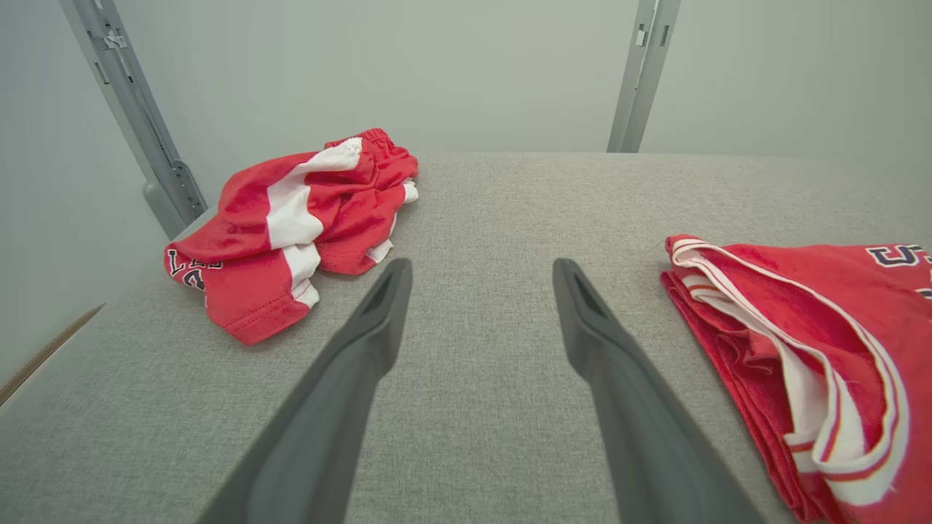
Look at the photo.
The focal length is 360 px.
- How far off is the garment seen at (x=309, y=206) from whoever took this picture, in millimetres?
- 269 millimetres
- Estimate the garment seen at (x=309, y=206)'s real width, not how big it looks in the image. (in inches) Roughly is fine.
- 4 inches
